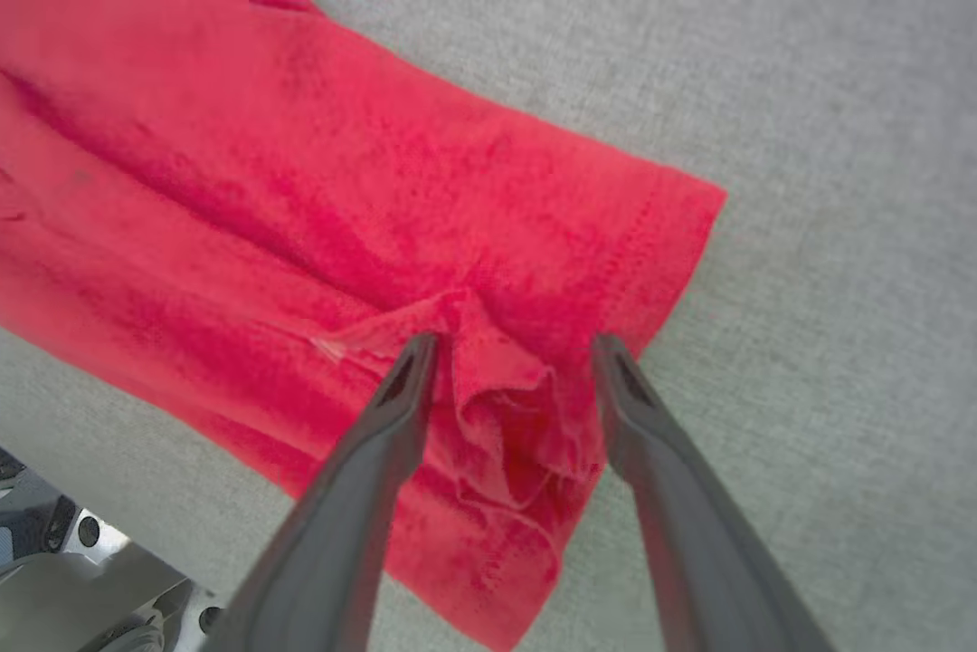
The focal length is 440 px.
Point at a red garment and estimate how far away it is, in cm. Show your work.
Location: (238, 205)
Opposite edges: (185, 421), (356, 34)
Size in the image = sqrt((356 - 185)^2 + (421 - 34)^2) = 423 px
Real size ≈ 13.0 cm
Depth = focal length * real size / size in the image = 440 * 13.0 / 423 = 13.5 cm
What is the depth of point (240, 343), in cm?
13.5
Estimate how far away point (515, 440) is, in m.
0.120
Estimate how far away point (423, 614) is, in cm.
13.5
